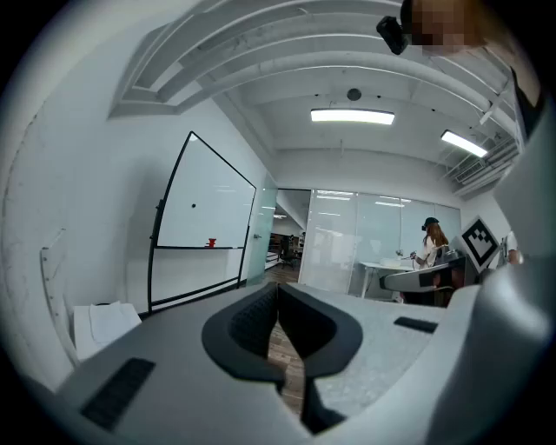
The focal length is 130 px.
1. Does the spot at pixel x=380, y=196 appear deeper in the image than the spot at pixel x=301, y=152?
No.
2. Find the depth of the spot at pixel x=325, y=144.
The spot at pixel x=325, y=144 sits about 2.84 meters away.
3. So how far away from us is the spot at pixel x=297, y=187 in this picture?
I'd say 3.32 meters.
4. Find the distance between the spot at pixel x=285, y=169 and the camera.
3.49 meters or so.
